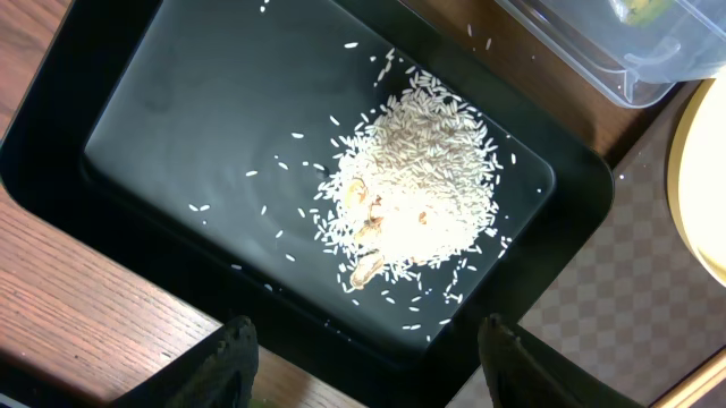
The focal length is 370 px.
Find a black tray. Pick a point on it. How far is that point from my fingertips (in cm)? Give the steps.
Where the fingertips would meet: pixel (362, 334), depth ≈ 9.5 cm
Black tray: pixel (82, 190), depth ≈ 21.4 cm
Ahead = object depth − fingertip depth = 21.4 − 9.5 = 11.9 cm
Right of the fingertips ≈ -16.6 cm
Down from the fingertips ≈ -4.2 cm
Total distance = √(ahead² + right² + down²) = √(11.9² + (-16.6)² + (-4.2)²) = 20.9 cm
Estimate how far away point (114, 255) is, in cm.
19.3
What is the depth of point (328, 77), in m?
0.209
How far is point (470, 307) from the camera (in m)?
0.239
